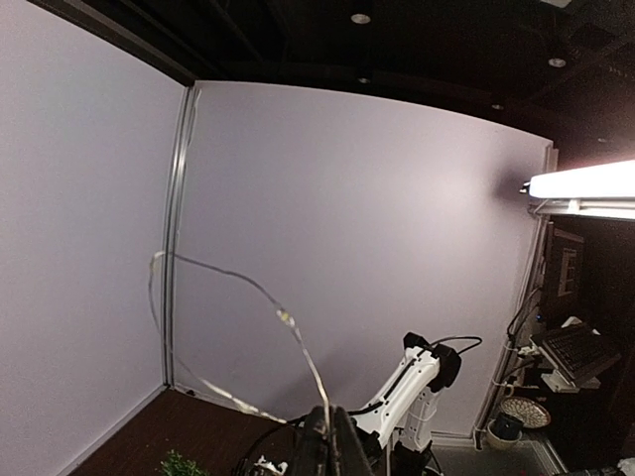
Between the spot at [379, 88] and the spot at [549, 431], the nearer to the camera turns out to be the spot at [549, 431].
Between the spot at [454, 120] and the spot at [488, 29], the nearer to the camera turns out to be the spot at [454, 120].
distance from the spot at [379, 88] to the spot at [291, 88] is roughly one hundred eleven inches
By my estimate, the spot at [291, 88] is thirty-three inches from the camera.
From where the picture was taken, the spot at [418, 247] is about thirty-three inches away.
Measured from the camera, the spot at [443, 154] is thirty-two inches away.
